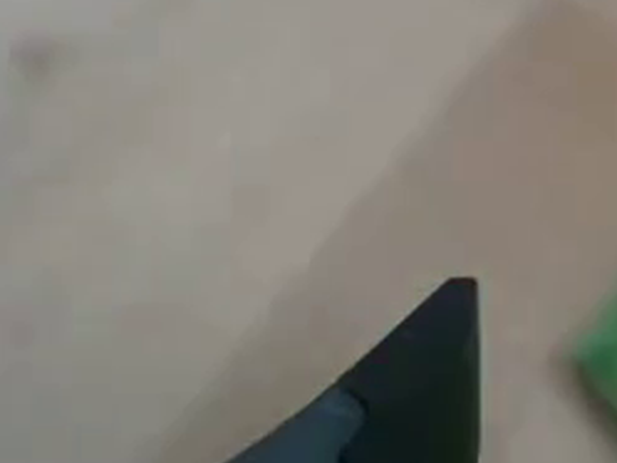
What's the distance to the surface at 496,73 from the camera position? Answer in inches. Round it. 6
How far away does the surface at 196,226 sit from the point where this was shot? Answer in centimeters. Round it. 15
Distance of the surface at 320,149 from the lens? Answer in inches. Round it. 6
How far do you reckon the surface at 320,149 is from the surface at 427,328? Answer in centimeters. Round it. 7
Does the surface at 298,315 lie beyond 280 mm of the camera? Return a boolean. false
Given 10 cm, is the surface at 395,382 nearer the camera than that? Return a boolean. true
